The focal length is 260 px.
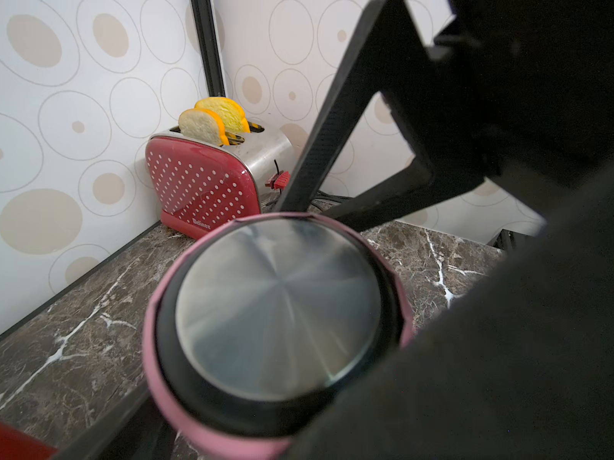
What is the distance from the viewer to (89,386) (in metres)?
0.335

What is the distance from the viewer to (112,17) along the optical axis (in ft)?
1.443

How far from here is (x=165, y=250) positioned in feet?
1.707

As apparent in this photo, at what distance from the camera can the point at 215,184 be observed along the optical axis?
42.3 centimetres

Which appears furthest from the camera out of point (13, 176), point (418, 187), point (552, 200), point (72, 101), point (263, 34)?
point (263, 34)

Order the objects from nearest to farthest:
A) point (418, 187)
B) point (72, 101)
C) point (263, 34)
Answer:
point (418, 187)
point (72, 101)
point (263, 34)

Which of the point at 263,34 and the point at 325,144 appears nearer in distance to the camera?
the point at 325,144

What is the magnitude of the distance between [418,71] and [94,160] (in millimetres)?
586

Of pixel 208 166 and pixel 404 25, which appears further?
pixel 208 166

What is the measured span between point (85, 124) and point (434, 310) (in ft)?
2.168

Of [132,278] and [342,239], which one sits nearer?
[342,239]

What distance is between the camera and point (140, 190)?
0.569 metres

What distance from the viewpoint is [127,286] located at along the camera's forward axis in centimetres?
45.3

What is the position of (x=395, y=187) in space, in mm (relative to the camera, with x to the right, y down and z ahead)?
(34, -15, 98)

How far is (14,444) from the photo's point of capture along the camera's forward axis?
209mm

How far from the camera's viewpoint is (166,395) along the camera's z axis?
0.051m

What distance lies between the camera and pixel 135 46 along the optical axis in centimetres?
48.3

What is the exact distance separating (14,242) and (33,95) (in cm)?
21.2

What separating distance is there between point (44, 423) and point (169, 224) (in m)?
0.328

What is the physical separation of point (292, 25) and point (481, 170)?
1.893 feet

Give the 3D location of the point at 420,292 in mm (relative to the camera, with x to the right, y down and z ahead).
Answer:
(198, 102, 448)

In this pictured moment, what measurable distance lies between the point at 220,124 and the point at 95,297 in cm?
34.3

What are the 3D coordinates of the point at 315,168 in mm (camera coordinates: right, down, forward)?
(3, -19, 84)
